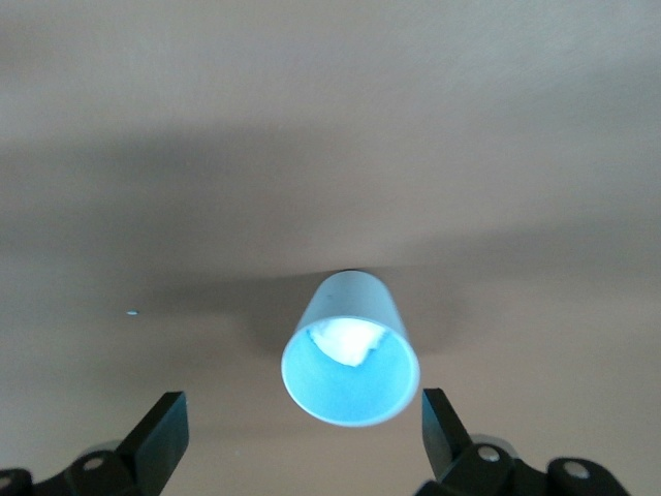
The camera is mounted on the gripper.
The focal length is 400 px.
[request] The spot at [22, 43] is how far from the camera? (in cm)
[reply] 24.8
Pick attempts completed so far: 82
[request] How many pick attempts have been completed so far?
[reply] 82 pick attempts
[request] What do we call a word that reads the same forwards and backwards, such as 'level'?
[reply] A word like that is called a palindrome.
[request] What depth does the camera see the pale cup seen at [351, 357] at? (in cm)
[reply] 28.1
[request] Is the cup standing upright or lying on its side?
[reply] Lying on its side
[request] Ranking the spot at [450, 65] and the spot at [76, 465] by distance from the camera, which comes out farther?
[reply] spot at [450, 65]
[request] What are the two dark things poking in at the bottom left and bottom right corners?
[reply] The gripper's fingers
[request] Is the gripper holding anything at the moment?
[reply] No, its fingers are apart with nothing held between them.
